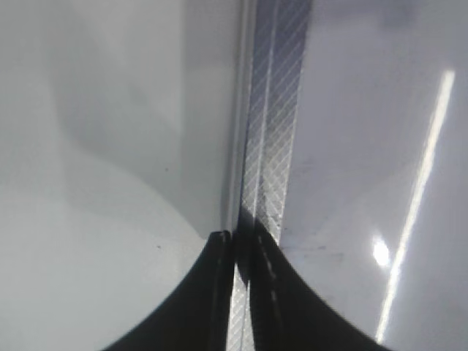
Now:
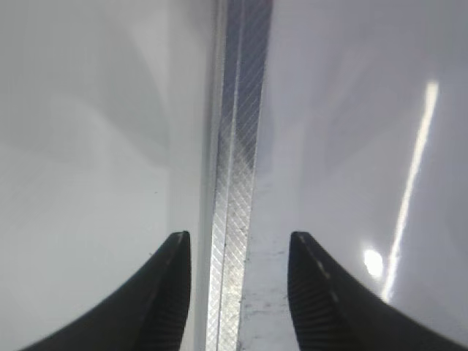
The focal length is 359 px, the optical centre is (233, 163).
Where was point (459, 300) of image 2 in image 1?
out of view
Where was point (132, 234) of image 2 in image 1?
[137, 220]
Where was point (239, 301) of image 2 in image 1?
hidden
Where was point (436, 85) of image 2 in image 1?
out of view
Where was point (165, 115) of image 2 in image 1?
[180, 71]
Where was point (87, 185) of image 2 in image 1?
[82, 158]
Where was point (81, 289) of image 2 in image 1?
[75, 284]
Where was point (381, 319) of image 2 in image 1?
on the gripper
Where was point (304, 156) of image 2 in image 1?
[350, 129]
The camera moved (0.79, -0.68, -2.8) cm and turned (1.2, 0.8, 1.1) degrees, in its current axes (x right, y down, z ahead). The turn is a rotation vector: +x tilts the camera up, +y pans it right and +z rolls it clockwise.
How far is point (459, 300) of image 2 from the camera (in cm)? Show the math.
In image 1: out of view, so can't triangulate
Estimated depth ≈ 20.9 cm
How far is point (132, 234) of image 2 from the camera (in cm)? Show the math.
In image 1: (137, 220)
Lens distortion: small
With the camera's turn undone = (137, 220) rotated by (-1.2, -0.8, -1.1) degrees = (132, 230)
Parallax in y = 230 - 234 = -4 px, too small to triangulate
Estimated depth ≈ 15.2 cm
